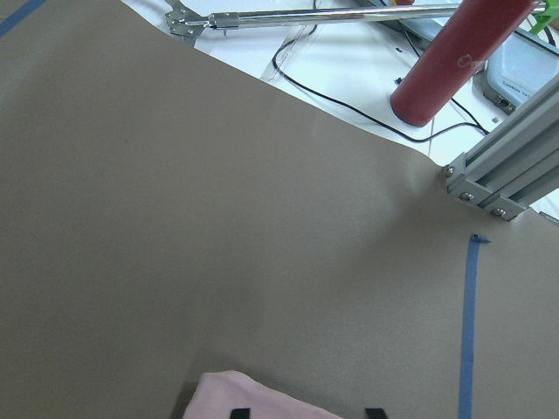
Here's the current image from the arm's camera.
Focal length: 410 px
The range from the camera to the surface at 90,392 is 20.6 cm.
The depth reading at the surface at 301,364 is 24.6 cm.
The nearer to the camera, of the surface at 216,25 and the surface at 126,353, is the surface at 126,353.
